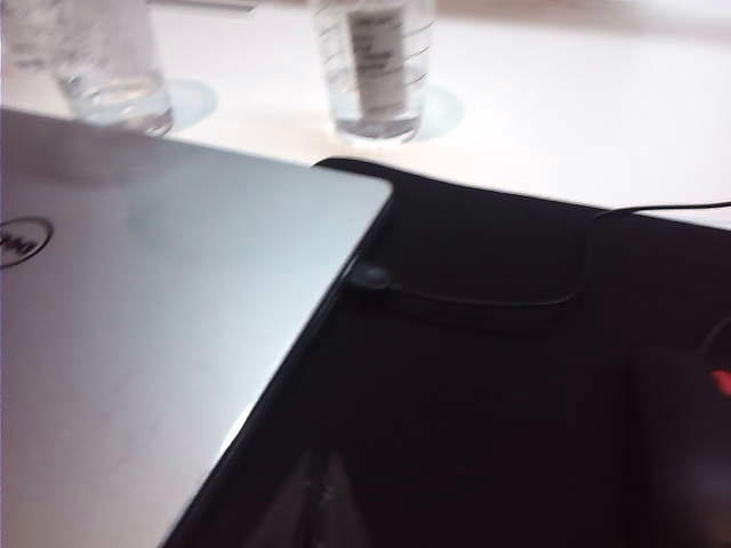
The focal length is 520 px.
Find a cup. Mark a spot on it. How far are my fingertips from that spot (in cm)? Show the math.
Where the fingertips would meet: pixel (323, 474), depth ≈ 9.6 cm
Cup: pixel (374, 40), depth ≈ 30.2 cm
Ahead = object depth - fingertip depth = 30.2 - 9.6 = 20.6 cm
Right of the fingertips ≈ 1.0 cm
Down from the fingertips ≈ -17.1 cm
Straight-line distance = √(ahead² + right² + down²) = √(20.6² + 1.0² + (-17.1)²) = 26.8 cm
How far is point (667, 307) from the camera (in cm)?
23.6
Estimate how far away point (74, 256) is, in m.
0.245
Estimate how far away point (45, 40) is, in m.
0.315
